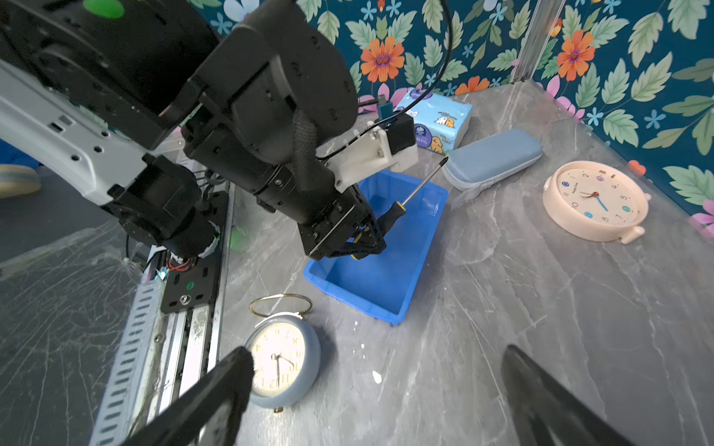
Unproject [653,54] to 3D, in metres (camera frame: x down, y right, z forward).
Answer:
(-0.246, 0.458, 0.405)

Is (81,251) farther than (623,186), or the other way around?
(81,251)

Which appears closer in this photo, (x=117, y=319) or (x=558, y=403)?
(x=558, y=403)

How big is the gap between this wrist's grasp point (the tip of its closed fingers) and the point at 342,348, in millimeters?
246

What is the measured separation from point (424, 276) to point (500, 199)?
0.19 metres

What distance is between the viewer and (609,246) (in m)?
0.37

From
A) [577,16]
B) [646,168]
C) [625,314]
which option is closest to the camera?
[625,314]

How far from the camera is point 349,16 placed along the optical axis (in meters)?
0.49

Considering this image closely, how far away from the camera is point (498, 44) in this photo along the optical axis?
60.2cm

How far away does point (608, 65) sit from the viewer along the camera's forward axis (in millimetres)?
471

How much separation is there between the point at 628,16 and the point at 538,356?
55.2cm

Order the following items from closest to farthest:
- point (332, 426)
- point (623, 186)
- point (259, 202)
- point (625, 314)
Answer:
point (259, 202)
point (332, 426)
point (625, 314)
point (623, 186)

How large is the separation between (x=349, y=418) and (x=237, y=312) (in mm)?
196

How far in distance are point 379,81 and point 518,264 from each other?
47.8cm

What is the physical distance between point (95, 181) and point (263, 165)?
19.9 cm

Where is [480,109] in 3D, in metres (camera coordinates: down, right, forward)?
(-0.225, 0.246, 0.570)

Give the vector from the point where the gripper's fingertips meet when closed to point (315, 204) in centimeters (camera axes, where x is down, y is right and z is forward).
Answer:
(-6.0, -5.0, 13.2)

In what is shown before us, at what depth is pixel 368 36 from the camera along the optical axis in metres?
0.53

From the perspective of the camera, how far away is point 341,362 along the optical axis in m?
0.30

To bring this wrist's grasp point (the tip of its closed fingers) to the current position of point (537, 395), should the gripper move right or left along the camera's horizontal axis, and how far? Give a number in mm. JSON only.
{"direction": "right", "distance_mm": 49}

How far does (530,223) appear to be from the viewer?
398mm

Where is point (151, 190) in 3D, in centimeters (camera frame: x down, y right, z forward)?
(-2.7, -25.5, 28.8)

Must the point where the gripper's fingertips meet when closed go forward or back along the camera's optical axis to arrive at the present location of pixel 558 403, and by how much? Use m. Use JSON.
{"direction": "back", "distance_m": 0.028}

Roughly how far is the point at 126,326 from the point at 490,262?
513 millimetres

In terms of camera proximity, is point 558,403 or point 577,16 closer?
point 558,403

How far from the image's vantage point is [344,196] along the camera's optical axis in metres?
0.23

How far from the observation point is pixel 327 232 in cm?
22.7
